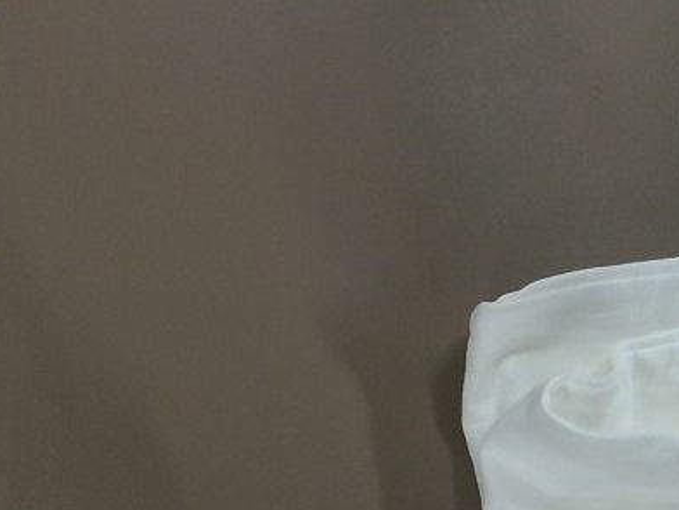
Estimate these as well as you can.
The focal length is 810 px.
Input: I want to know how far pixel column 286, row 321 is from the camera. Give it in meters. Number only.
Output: 0.284
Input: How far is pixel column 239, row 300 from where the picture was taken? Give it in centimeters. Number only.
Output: 28.4
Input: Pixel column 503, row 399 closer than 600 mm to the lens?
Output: Yes
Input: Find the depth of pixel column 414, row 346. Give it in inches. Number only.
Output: 11.3
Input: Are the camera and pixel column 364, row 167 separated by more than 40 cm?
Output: No
